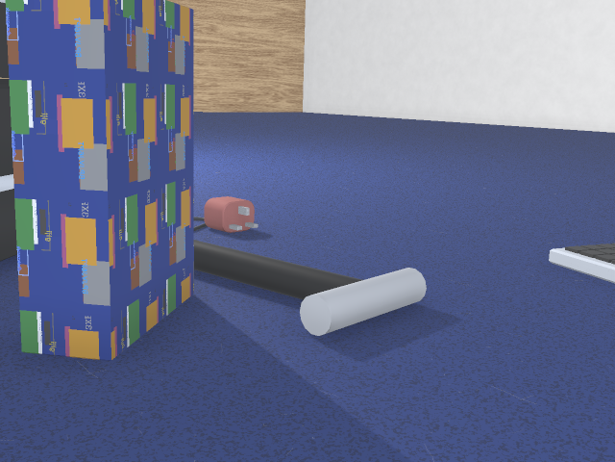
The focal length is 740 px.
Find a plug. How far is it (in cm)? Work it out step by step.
Location: (229, 214)
Edges: (204, 214), (254, 214)
Size in the image = 254 − 204 = 50 px
True size ≈ 5.5 cm
Depth = focal length × true size / size in the image = 740 × 5.5 / 50 = 81.4 cm
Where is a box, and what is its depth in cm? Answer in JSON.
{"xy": [101, 169], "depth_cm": 40.3}
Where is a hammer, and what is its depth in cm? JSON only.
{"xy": [309, 281], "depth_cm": 53.6}
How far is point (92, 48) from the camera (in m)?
0.391
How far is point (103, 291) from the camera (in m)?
0.416
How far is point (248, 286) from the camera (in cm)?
59.1
